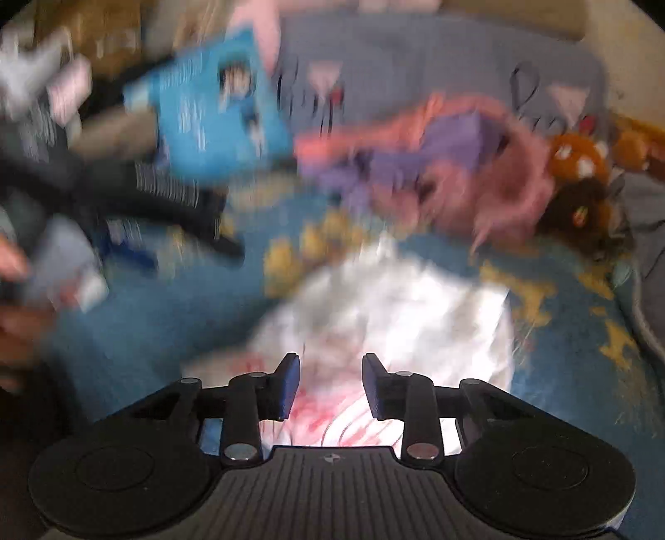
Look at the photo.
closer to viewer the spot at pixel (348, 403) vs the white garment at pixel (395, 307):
the spot at pixel (348, 403)
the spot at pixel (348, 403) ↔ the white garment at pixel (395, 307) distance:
8.3 centimetres
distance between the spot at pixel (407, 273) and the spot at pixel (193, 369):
17.7 centimetres
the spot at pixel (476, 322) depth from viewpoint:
21.4 centimetres
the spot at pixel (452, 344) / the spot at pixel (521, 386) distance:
7.0 centimetres
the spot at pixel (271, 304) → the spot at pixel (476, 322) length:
17.4 centimetres
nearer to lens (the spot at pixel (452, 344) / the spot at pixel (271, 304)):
the spot at pixel (452, 344)
